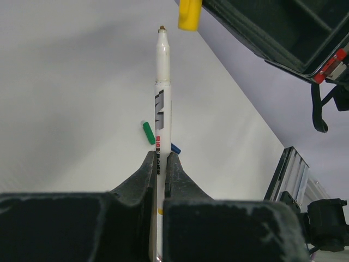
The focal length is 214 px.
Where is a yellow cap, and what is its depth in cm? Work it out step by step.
Position in the image: (190, 15)
Edges: (178, 14), (199, 15)
Span in the image = √((199 − 178)² + (15 − 14)²) = 21 px
Real span ≈ 1.1 cm
Depth = focal length × real span ÷ span in the image = 214 × 1.1 ÷ 21 = 11.2 cm
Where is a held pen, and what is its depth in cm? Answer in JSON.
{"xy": [162, 99], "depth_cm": 12.2}
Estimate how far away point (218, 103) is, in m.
0.557
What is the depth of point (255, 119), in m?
0.635
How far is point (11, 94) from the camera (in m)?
0.288
